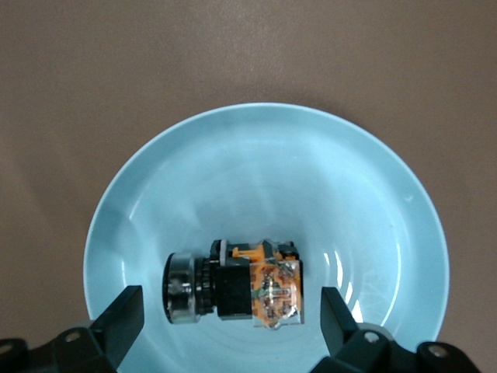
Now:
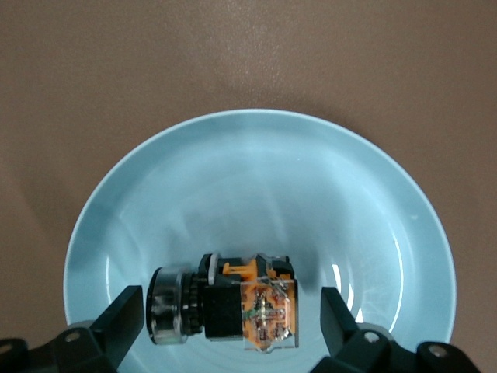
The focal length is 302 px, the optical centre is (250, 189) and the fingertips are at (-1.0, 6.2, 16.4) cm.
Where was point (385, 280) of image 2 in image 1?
[384, 262]
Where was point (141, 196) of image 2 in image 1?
[153, 187]
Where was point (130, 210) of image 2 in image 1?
[143, 201]
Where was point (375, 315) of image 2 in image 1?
[375, 296]
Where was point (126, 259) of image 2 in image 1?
[139, 249]
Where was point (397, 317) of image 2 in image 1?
[395, 298]
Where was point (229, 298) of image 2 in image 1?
[239, 278]
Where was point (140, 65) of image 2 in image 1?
[152, 64]
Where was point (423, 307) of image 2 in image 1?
[419, 287]
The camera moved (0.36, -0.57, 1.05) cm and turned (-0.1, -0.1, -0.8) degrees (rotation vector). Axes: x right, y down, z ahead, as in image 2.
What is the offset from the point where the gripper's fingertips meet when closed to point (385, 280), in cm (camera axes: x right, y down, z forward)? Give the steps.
Match in image 1: (384, 262)
Lens distortion: small
Without the rotation = (384, 262) rotated by (0.1, 0.1, 0.8) degrees = (384, 263)
Disparity in y = 263 − 280 = -17 px
Pixels from centre = 263 − 189 = 74 px
Depth = (focal length × move down − pixels from centre × move ahead) ÷ disparity = (302 × (-0.57) − 74 × 1.05) ÷ (-17) = (-172.14 − 77.7) ÷ (-17) = -249.84 ÷ (-17) = 14.7 cm
Right of the camera = (x − centre x) × depth ÷ focal length = (385 − 250) × 14.7 ÷ 302 = 6.6 cm
Down from the camera = (y − centre y) × depth ÷ focal length = (280 − 189) × 14.7 ÷ 302 = 4.4 cm
Offset = (right, down, depth) − fingertips = (6.6, 4.4, 14.7) − (-1.0, 6.2, 16.4) = (7.6, -1.8, -1.7) cm
Between the fingers? no
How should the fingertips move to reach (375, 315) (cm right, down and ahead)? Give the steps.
Match in image 1: (375, 296)
Lens distortion: small
Without the rotation = (375, 296) rotated by (0.1, 0.1, 0.8) degrees = (374, 297)
Disparity in y = 297 − 315 = -18 px
Pixels from centre = 297 − 189 = 108 px
Depth = (focal length × move down − pixels from centre × move ahead) ÷ disparity = (302 × (-0.57) − 108 × 1.05) ÷ (-18) = (-172.14 − 113.4) ÷ (-18) = -285.54 ÷ (-18) = 15.9 cm
Right of the camera = (x − centre x) × depth ÷ focal length = (375 − 250) × 15.9 ÷ 302 = 6.6 cm
Down from the camera = (y − centre y) × depth ÷ focal length = (315 − 189) × 15.9 ÷ 302 = 6.6 cm
Offset = (right, down, depth) − fingertips = (6.6, 6.6, 15.9) − (-1.0, 6.2, 16.4) = (7.6, 0.4, -0.5) cm
Between the fingers? no
